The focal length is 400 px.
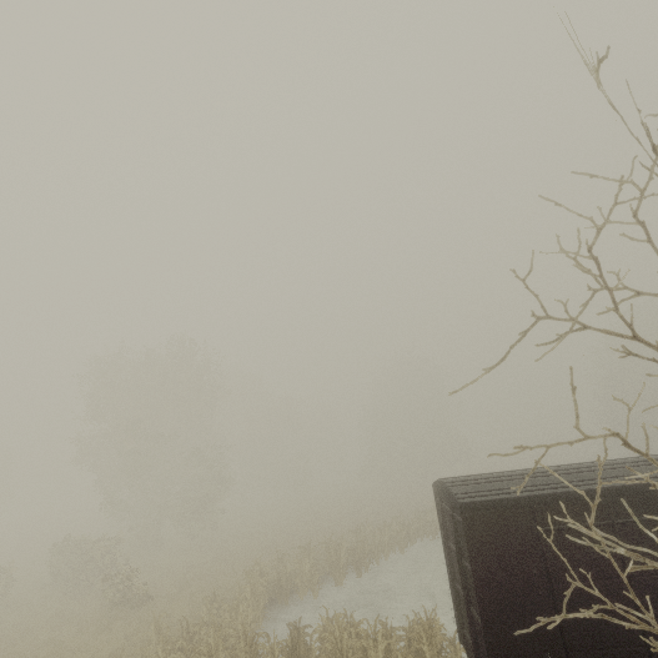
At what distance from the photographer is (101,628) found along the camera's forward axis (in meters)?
17.0

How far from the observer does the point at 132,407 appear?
31586 mm

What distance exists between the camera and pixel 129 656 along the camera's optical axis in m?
13.8

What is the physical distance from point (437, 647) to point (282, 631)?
7.85 metres

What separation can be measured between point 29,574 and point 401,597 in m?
26.6

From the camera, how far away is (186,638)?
41.5 feet

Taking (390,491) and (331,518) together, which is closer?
(331,518)

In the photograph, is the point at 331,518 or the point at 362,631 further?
the point at 331,518

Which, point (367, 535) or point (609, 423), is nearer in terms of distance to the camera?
point (367, 535)

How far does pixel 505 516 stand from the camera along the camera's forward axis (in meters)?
7.43

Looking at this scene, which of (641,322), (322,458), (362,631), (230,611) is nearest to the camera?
(362,631)

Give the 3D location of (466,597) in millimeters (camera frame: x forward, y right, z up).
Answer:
(7941, 2742, -5414)

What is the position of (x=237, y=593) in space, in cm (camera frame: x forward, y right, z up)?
(1774, -406, -1190)

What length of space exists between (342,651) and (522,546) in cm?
677

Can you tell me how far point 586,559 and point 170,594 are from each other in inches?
774

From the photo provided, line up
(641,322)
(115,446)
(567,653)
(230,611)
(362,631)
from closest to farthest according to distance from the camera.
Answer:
(567,653), (362,631), (230,611), (115,446), (641,322)

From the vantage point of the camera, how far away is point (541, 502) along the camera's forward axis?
291 inches
